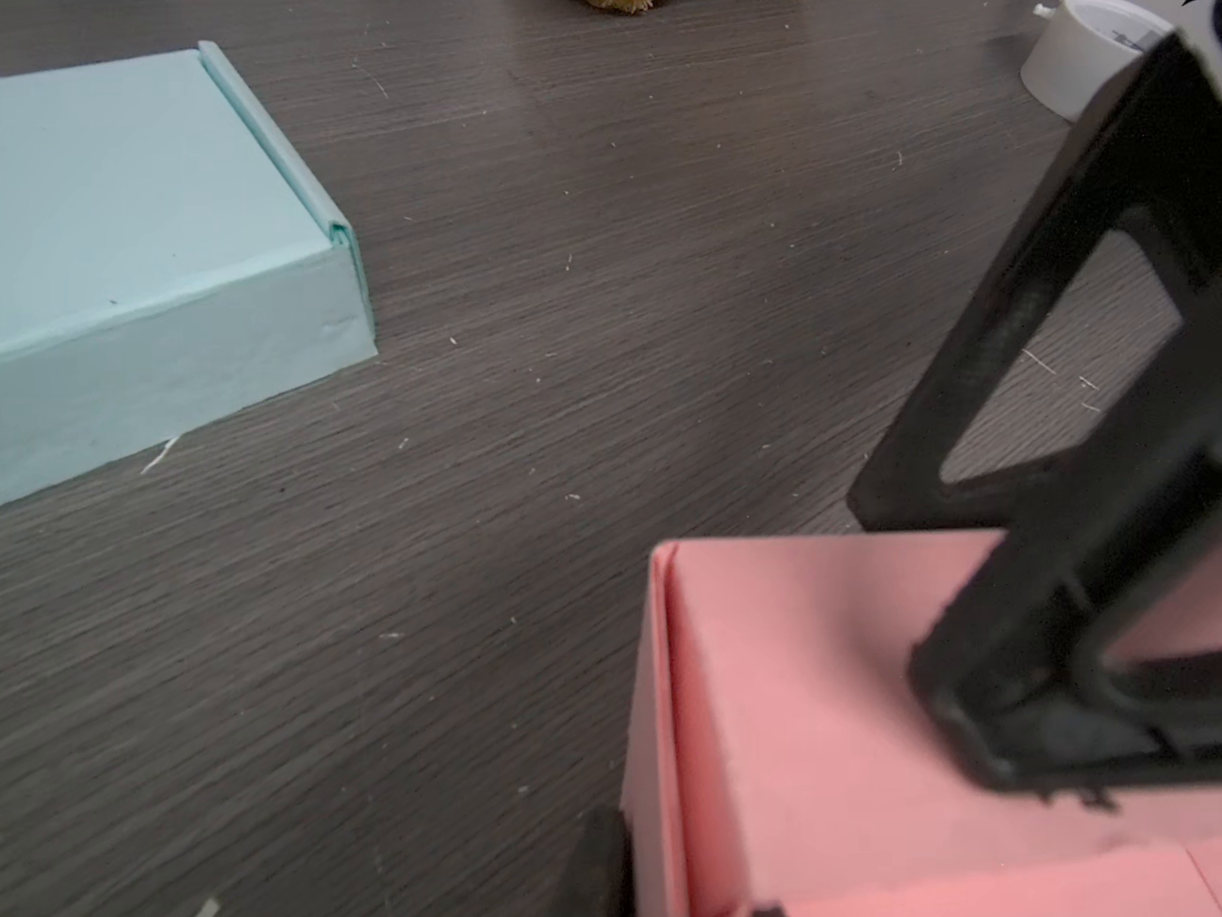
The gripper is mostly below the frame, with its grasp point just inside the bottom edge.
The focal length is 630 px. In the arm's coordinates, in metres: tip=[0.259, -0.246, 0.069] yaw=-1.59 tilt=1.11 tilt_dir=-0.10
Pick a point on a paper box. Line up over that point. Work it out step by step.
Paper box: at (41, 265)
Where the gripper would land: (608, 897)
Offset right in the image ~ -0.146 m
Offset up in the image ~ 0.116 m
Image right, in the arm's axes = (cos(yaw), sin(yaw)) = (cos(-1.59), sin(-1.59)) = (-0.019, -1.000)
Image up, in the arm's axes = (-sin(yaw), cos(yaw)) = (1.000, -0.019)
Move = offset right * image right + offset up * image up = -0.146 * (-0.019, -1.000) + 0.116 * (1.000, -0.019) = (0.119, 0.144) m
Goal = tip + move = (0.259, -0.246) + (0.119, 0.144) = (0.378, -0.102) m
Length of the move = sqrt(0.119**2 + 0.144**2) = 0.187 m
Lined up before the move (within 0.02 m)? 0.187 >= 0.02, so no
